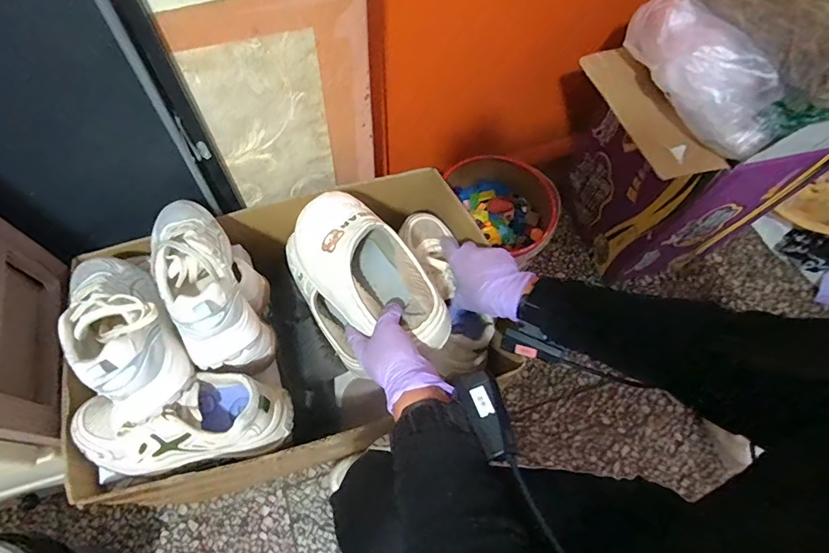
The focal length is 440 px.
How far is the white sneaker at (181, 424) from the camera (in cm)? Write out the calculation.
Edge pixels: (75, 445), (290, 399)
True size parallel to the image plane ≈ 26.6 cm
Size in the image = sqrt((290 - 75)^2 + (445 - 399)^2) = 220 px
Depth = focal length * true size / size in the image = 440 * 26.6 / 220 = 53.2 cm
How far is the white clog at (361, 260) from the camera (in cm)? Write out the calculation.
Edge pixels: (320, 195), (441, 348)
True size parallel to the image plane ≈ 23.0 cm
Size in the image = sqrt((441 - 320)^2 + (348 - 195)^2) = 195 px
Depth = focal length * true size / size in the image = 440 * 23.0 / 195 = 51.9 cm
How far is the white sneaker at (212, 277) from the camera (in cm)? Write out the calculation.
Edge pixels: (172, 203), (256, 374)
True size parallel to the image plane ≈ 22.8 cm
Size in the image = sqrt((256 - 172)^2 + (374 - 203)^2) = 191 px
Depth = focal length * true size / size in the image = 440 * 22.8 / 191 = 52.5 cm
